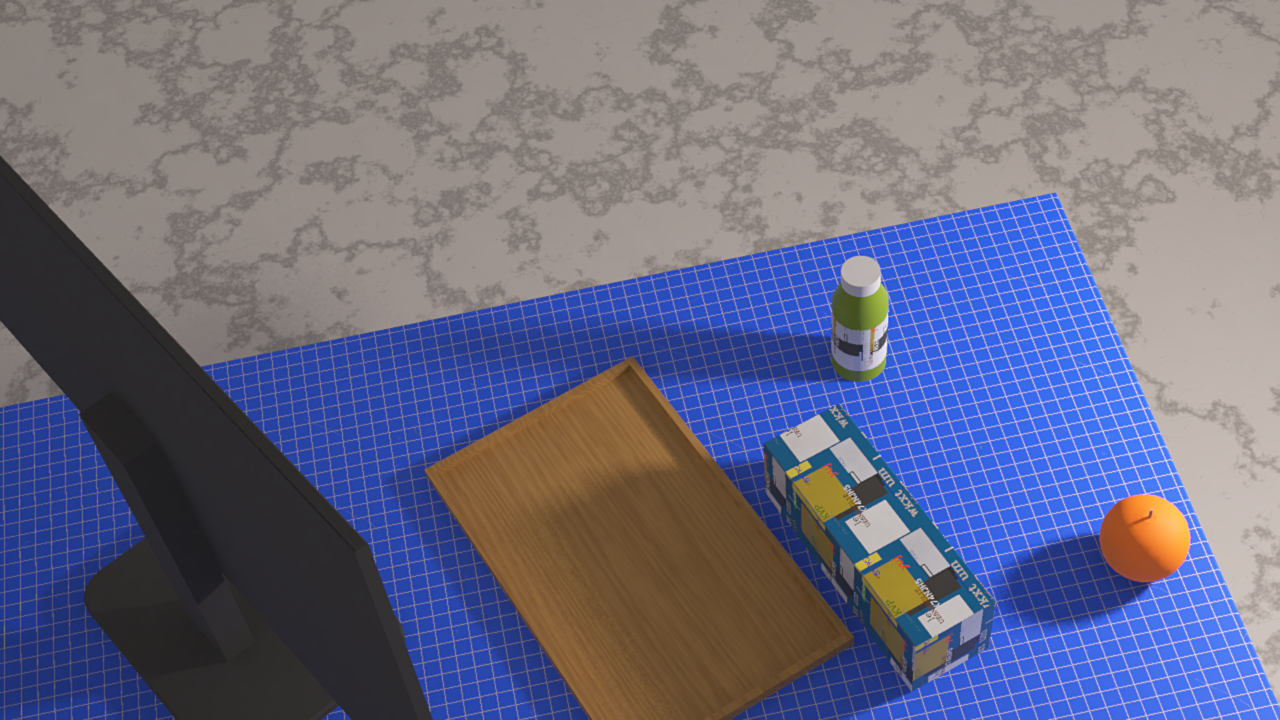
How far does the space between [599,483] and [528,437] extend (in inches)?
2.91

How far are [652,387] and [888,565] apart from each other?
0.275 meters

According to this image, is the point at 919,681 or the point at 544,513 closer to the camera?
the point at 919,681

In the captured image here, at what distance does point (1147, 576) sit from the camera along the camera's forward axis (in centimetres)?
142.2

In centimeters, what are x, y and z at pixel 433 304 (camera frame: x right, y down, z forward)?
(-26.3, -7.1, 249.7)

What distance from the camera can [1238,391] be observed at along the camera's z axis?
232.7 centimetres

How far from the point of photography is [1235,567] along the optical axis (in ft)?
7.185

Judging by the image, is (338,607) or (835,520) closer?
(338,607)

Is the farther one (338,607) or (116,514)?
(116,514)

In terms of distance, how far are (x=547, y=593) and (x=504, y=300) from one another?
104.6 cm

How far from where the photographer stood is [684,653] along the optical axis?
144.4 centimetres

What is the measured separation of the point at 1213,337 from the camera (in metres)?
2.375

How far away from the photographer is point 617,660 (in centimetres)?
144.4

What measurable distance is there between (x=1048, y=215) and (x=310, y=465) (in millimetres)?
652

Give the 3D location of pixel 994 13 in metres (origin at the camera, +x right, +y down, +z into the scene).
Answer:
(0.493, -0.481, 2.724)

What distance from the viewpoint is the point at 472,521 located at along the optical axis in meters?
1.525

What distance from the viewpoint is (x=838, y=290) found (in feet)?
4.977
